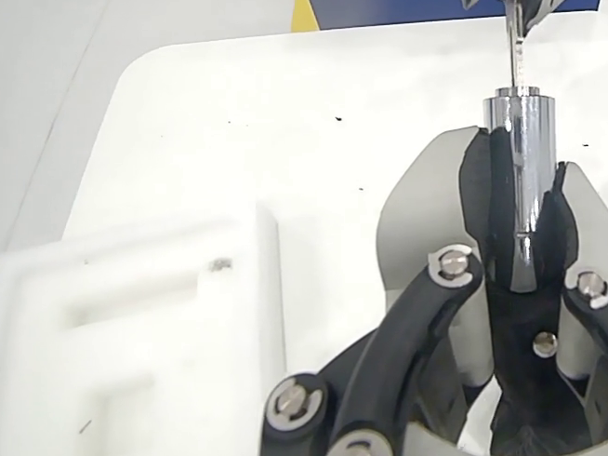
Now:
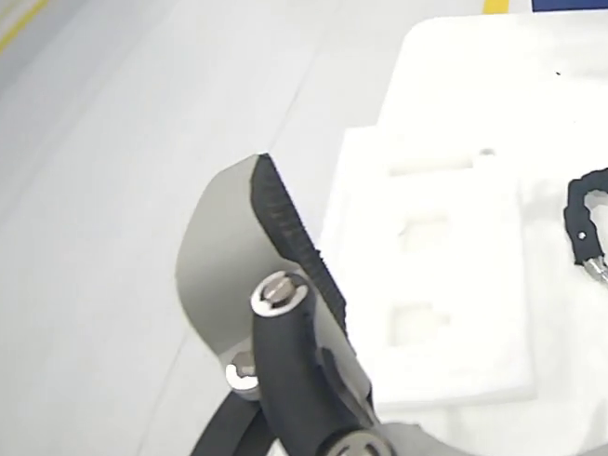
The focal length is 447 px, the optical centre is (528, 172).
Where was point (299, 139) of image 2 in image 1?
[56, 193]
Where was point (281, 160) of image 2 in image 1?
[32, 225]
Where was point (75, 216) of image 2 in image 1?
out of view
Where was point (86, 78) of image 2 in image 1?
out of view
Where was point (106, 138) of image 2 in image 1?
out of view
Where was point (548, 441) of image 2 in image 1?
out of view
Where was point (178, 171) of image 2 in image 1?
out of view
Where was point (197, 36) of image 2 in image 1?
out of view
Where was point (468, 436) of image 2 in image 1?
out of view
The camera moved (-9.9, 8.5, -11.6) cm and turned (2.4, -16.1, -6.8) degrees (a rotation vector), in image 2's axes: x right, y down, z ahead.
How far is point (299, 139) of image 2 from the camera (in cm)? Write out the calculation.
Same point in image 1: (56, 193)
Lens distortion: too large to triangulate
Depth by eye: about 138.9 cm
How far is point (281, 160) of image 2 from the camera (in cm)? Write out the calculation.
Same point in image 1: (32, 225)
Lens distortion: too large to triangulate
Depth by eye: about 134.3 cm
